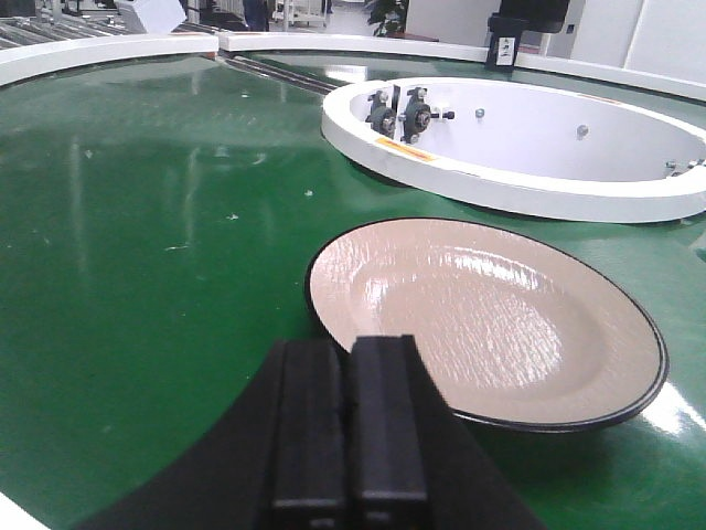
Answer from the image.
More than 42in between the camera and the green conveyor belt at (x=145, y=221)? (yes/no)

No.

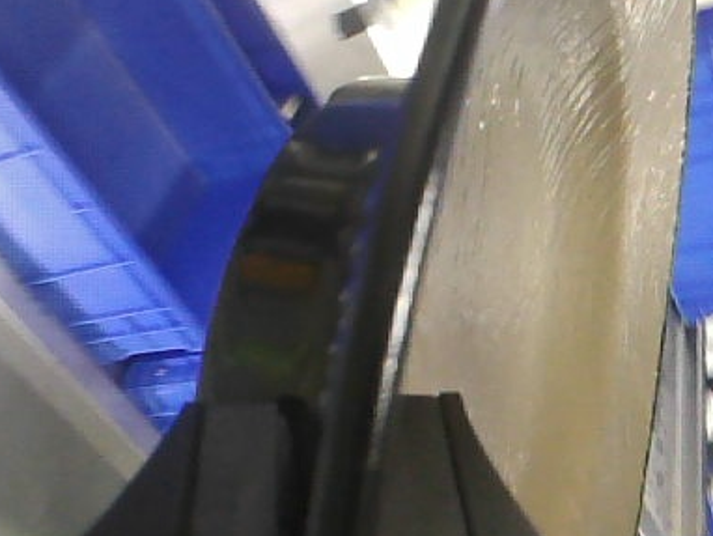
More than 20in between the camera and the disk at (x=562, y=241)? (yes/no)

No.

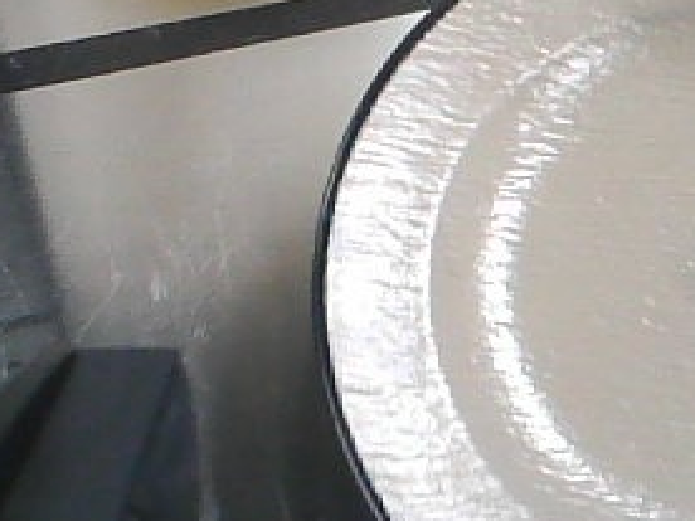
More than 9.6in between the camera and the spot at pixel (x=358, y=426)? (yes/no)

Yes.

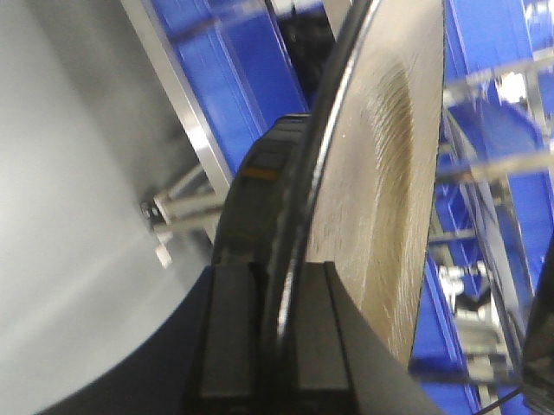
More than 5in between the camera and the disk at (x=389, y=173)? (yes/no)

Yes.

